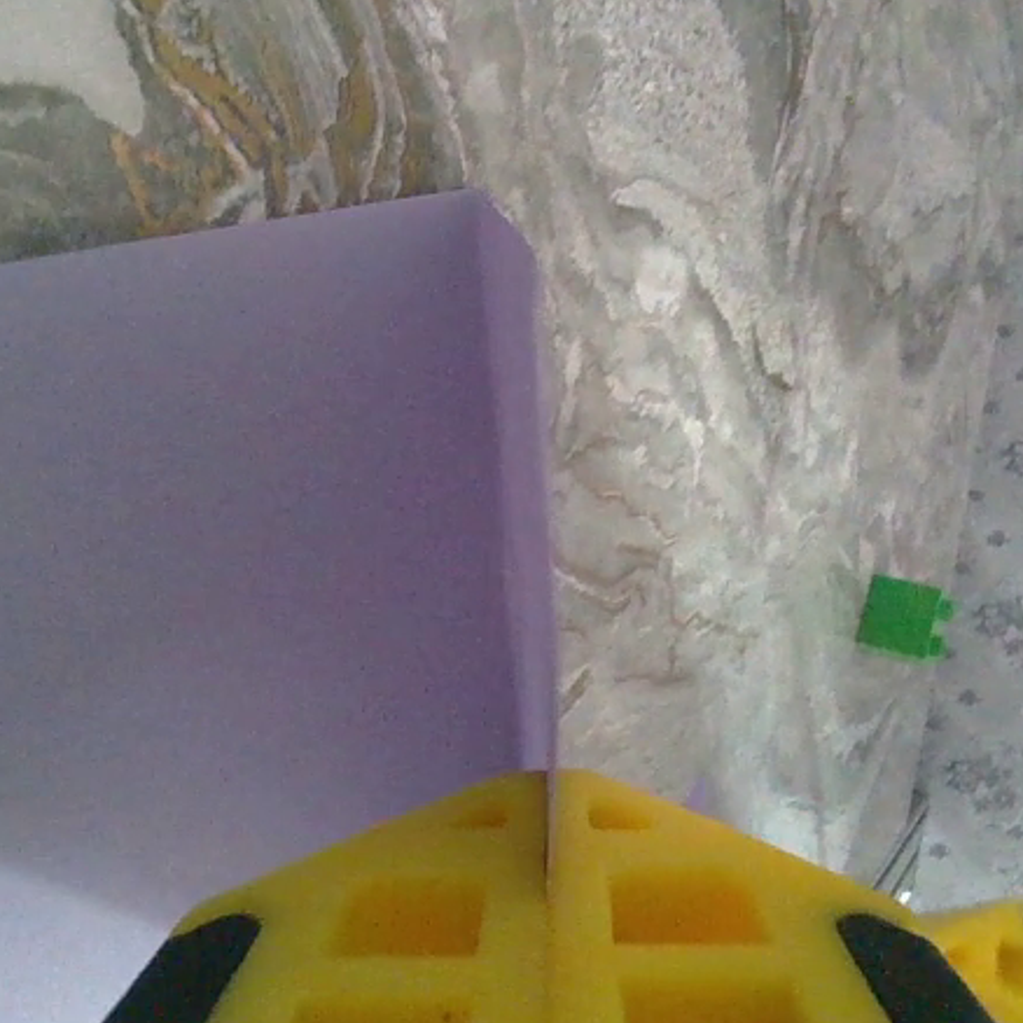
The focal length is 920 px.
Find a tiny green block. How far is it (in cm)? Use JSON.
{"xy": [905, 613], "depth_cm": 38.9}
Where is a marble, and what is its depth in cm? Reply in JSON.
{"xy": [743, 127], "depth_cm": 21.7}
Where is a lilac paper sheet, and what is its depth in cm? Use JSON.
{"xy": [169, 524], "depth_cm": 10.3}
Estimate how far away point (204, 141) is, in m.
0.10
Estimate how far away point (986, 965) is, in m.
0.20
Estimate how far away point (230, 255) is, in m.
0.11
